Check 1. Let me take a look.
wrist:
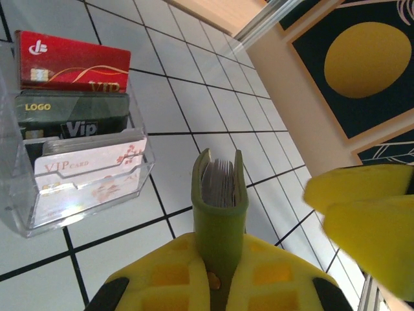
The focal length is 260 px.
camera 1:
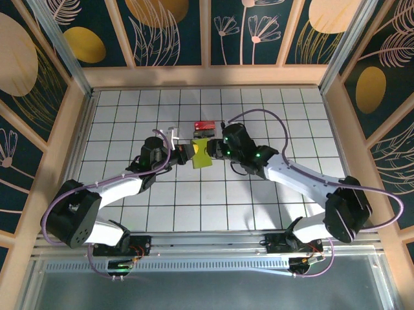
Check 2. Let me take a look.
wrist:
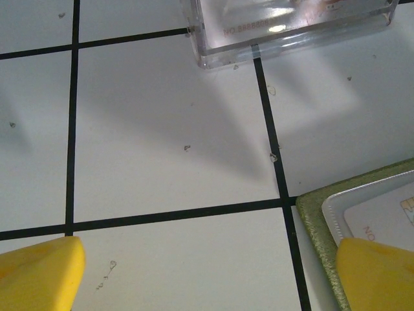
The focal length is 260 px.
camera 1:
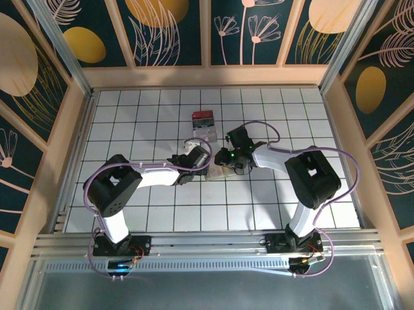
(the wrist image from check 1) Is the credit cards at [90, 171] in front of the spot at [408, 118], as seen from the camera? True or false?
True.
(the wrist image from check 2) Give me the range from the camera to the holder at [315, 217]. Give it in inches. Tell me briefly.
About 4.3 inches from the camera.
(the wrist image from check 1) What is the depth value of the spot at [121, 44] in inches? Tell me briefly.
Somewhere near 13.8 inches.
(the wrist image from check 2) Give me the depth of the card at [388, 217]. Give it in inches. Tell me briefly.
Depth: 4.3 inches.
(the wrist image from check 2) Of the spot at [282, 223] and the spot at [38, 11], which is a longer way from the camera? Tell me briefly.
The spot at [38, 11], I'd say.
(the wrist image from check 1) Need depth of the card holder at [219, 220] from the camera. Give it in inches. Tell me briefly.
I'd estimate 2.6 inches.
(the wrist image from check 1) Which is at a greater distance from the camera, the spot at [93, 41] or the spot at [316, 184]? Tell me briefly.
The more distant is the spot at [93, 41].
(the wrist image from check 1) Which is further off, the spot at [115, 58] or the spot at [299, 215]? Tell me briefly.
My answer is the spot at [299, 215].
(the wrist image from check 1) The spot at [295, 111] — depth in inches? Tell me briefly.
About 28.3 inches from the camera.
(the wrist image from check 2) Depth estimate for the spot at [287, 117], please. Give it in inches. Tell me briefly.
4.9 inches or so.
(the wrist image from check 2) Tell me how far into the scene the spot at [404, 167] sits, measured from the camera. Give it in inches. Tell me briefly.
That's 4.5 inches.
